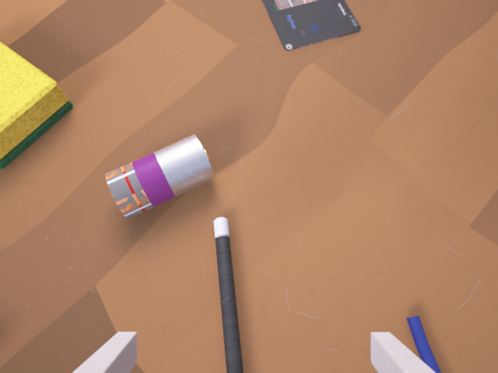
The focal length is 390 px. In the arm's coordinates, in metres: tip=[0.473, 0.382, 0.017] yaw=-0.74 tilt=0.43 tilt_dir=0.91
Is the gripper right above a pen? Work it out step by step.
Pen: at (228, 298)
Spot straight below the gripper: (258, 354)
Gap right in the picture ~ -0.013 m
Gap up in the picture ~ 0.023 m
Picture right, in the arm's axes = (cos(yaw), sin(yaw)) = (cos(-0.74), sin(-0.74)) = (0.738, -0.674)
Picture up, in the arm's axes = (-sin(yaw), cos(yaw)) = (0.674, 0.738)
Move = gap right * picture right + gap up * picture up = -0.013 * (0.738, -0.674) + 0.023 * (0.674, 0.738) = (0.006, 0.026) m
Target = tip + move = (0.473, 0.382) + (0.006, 0.026) = (0.479, 0.408) m
Length of the move = sqrt(0.006**2 + 0.026**2) = 0.027 m
Lined up (within 0.02 m)? 0.027 >= 0.02, so no
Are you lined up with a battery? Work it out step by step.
Battery: at (159, 176)
Spot straight below the gripper: (258, 354)
Gap right in the picture ~ -0.047 m
Gap up in the picture ~ 0.079 m
Picture right, in the arm's axes = (cos(yaw), sin(yaw)) = (cos(-0.74), sin(-0.74)) = (0.738, -0.674)
Picture up, in the arm's axes = (-sin(yaw), cos(yaw)) = (0.674, 0.738)
Move = gap right * picture right + gap up * picture up = -0.047 * (0.738, -0.674) + 0.079 * (0.674, 0.738) = (0.019, 0.090) m
Target = tip + move = (0.473, 0.382) + (0.019, 0.090) = (0.492, 0.472) m
Length of the move = sqrt(0.019**2 + 0.090**2) = 0.092 m
Lined up (within 0.02 m)? 0.092 >= 0.02, so no
